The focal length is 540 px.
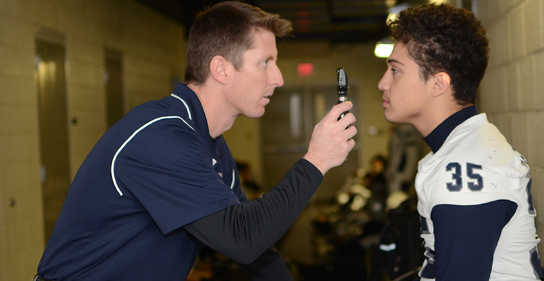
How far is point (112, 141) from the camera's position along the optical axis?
4.45 ft

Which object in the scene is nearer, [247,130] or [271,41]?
[271,41]

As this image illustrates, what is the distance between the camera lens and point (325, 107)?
454 inches

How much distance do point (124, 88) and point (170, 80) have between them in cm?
208

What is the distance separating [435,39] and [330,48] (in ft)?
32.6

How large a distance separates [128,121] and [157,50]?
720cm

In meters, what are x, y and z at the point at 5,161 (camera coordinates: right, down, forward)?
(-2.05, 0.16, 4.20)

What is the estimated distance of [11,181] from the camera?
4289 mm

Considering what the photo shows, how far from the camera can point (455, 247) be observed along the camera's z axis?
1211 millimetres

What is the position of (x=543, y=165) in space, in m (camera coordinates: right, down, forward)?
(1.05, 0.10, 2.08)

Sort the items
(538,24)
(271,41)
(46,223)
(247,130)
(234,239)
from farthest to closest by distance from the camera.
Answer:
(247,130) → (46,223) → (538,24) → (271,41) → (234,239)

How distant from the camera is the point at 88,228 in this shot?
136cm

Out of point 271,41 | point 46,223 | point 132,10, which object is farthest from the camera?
point 132,10

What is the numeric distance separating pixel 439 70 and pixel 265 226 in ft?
2.20

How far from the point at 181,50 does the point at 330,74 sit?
3309 millimetres

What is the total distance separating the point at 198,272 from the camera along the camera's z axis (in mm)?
5267

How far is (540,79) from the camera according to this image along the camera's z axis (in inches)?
81.5

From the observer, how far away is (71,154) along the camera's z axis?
543cm

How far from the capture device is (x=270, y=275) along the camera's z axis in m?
1.71

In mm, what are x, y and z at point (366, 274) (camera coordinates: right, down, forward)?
(896, 1278, 5146)

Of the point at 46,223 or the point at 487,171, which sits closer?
the point at 487,171

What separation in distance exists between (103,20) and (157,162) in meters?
5.48

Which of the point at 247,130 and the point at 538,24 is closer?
the point at 538,24
